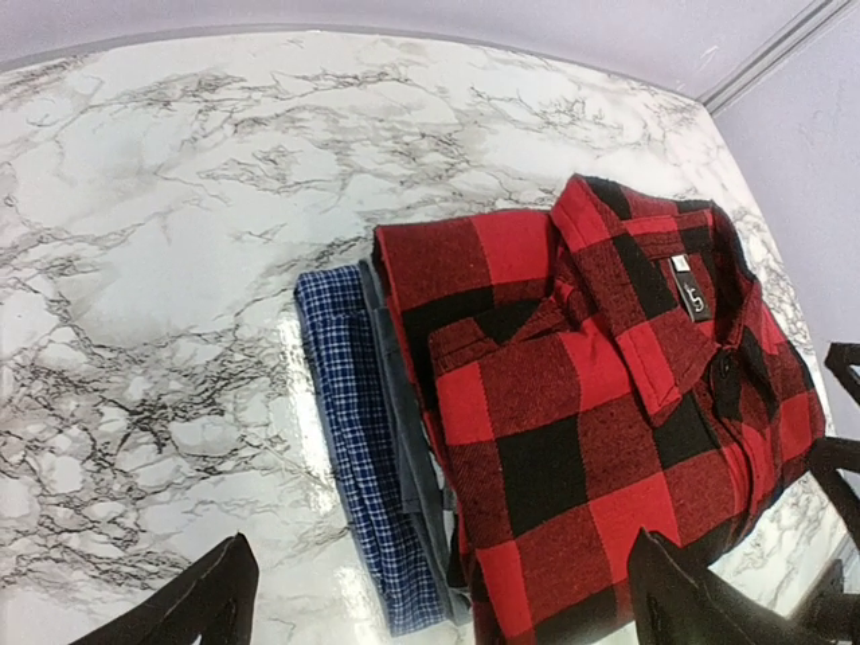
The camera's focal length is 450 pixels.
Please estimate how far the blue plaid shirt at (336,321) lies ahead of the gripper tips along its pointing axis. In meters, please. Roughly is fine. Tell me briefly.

0.15 m or so.

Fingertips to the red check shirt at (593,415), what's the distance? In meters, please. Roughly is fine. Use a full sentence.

The fingertips are 0.10 m from the red check shirt at (593,415).

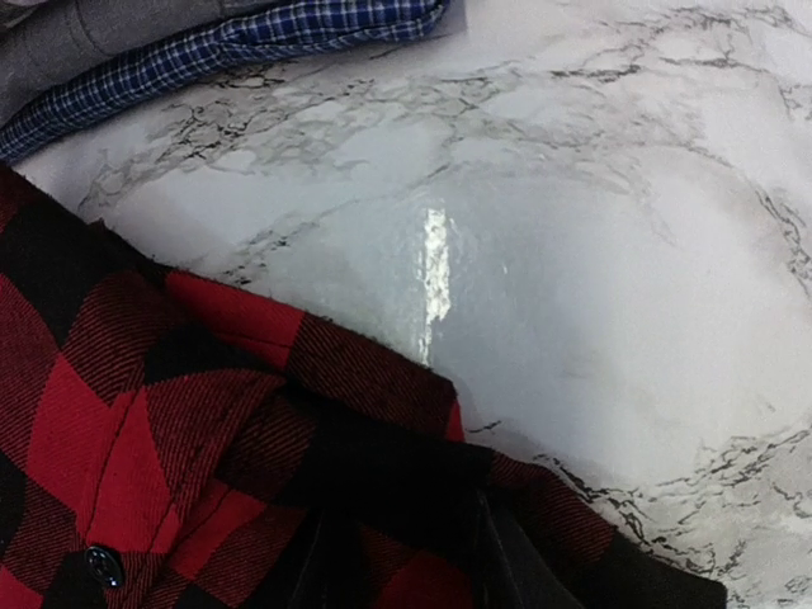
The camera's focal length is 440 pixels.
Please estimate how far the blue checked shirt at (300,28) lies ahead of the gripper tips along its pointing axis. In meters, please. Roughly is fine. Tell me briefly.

0.07 m or so.

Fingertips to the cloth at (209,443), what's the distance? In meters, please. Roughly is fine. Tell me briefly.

The fingertips are 0.05 m from the cloth at (209,443).

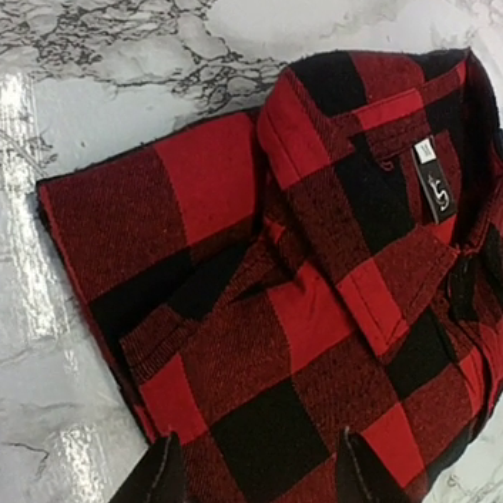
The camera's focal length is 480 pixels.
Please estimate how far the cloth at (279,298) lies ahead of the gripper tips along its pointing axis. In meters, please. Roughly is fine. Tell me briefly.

0.07 m or so.

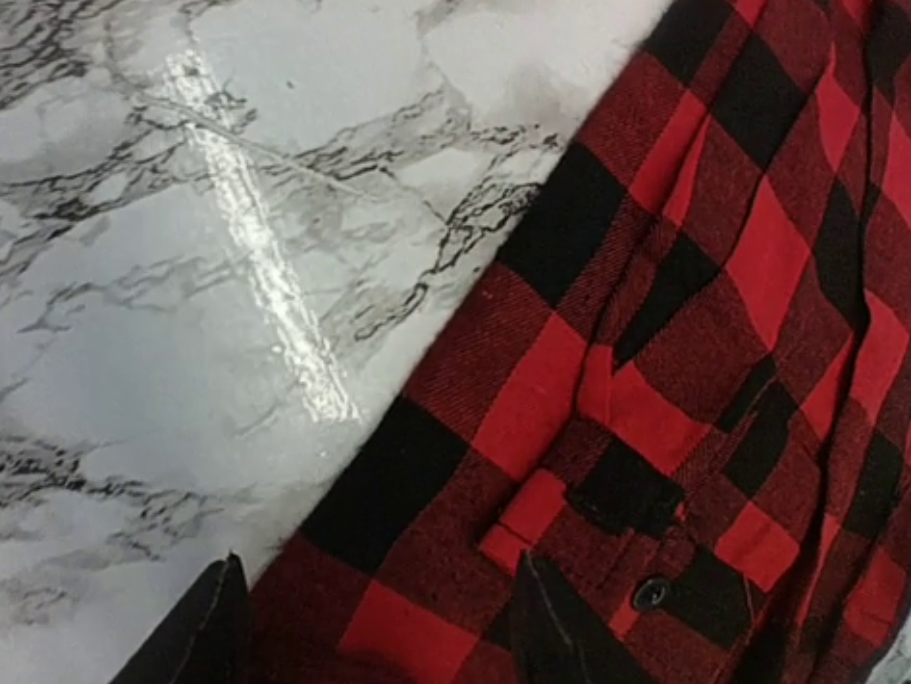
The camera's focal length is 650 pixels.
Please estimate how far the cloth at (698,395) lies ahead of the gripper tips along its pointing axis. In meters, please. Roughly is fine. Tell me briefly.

0.07 m or so.

